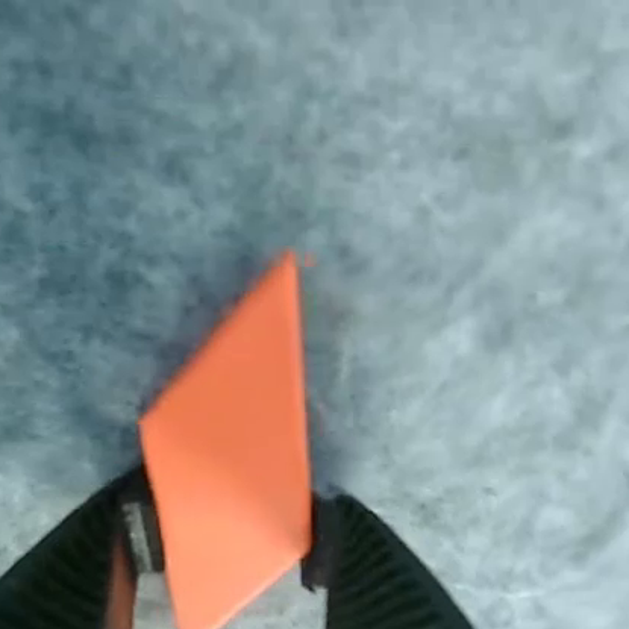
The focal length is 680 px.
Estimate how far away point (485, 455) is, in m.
0.103
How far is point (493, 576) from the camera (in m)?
0.113
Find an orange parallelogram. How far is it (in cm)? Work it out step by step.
Position in the image: (229, 456)
Endpoints: (143, 456), (308, 446)
Span in the image = √((308 - 143)² + (456 - 446)²) = 165 px
Physical span ≈ 2.3 cm
Distance = focal length × physical span / span in the image = 680 × 2.3 / 165 = 9.5 cm
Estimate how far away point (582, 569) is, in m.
0.112
